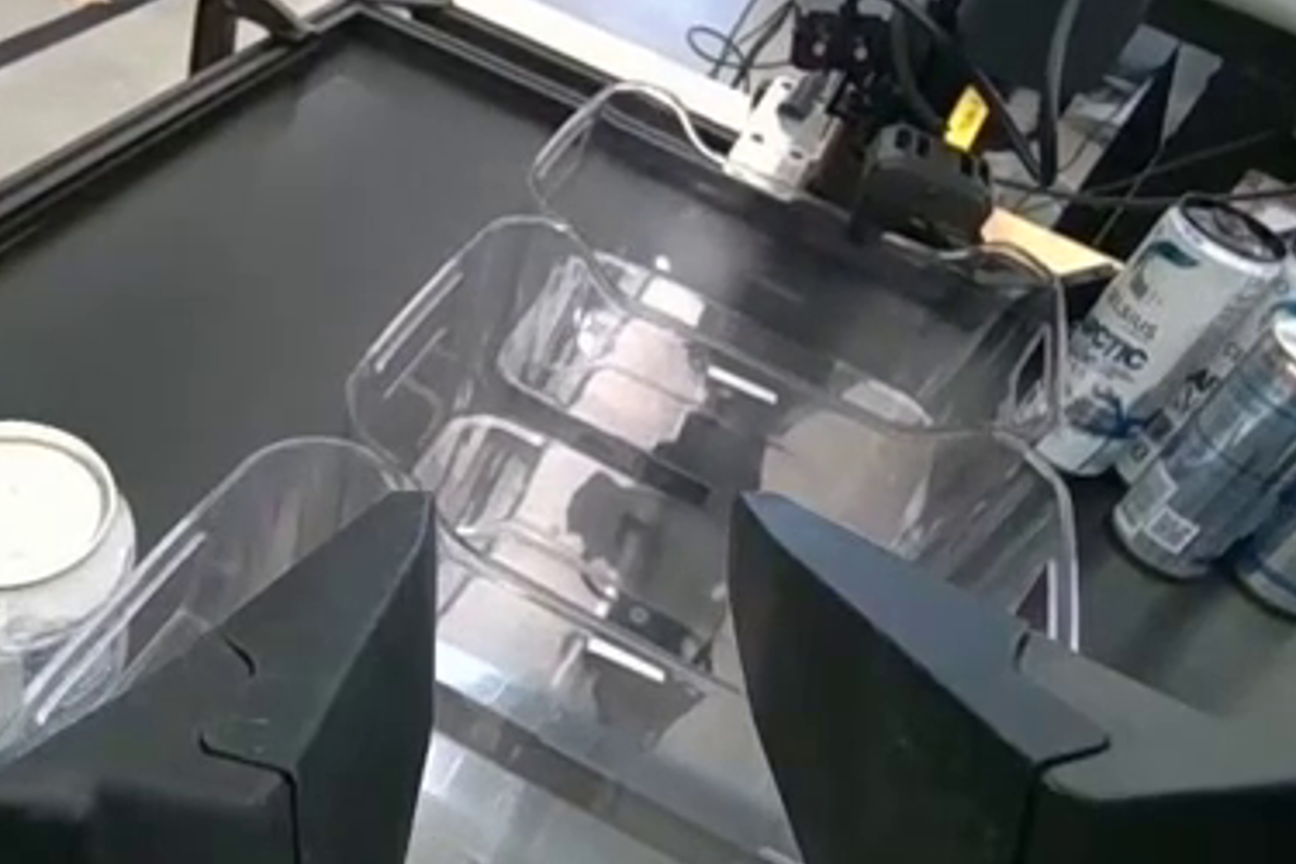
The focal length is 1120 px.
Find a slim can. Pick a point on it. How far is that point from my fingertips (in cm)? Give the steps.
Where the fingertips would meet: at (603, 546), depth ≈ 11.0 cm
Slim can: at (1200, 271), depth ≈ 54.0 cm
Ahead = object depth - fingertip depth = 54.0 - 11.0 = 43.0 cm
Right of the fingertips ≈ 33.1 cm
Down from the fingertips ≈ -5.8 cm
Total distance = sqrt(ahead^2 + right^2 + down^2) = sqrt(43.0^2 + 33.1^2 + (-5.8)^2) = 54.6 cm
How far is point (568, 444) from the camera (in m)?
0.534
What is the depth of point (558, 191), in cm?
70.8
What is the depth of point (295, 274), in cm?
57.9
